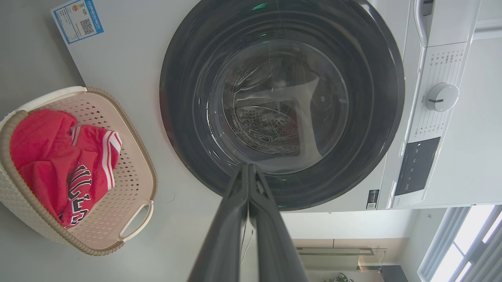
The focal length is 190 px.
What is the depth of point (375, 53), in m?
0.305
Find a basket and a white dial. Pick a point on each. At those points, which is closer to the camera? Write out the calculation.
Basket: at (96, 237), depth: about 37.4 cm
White dial: at (443, 93), depth: about 33.9 cm
Compare the depths: 33.9 < 37.4
Closer to the camera: white dial
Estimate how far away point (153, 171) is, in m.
0.462
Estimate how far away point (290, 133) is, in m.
0.448
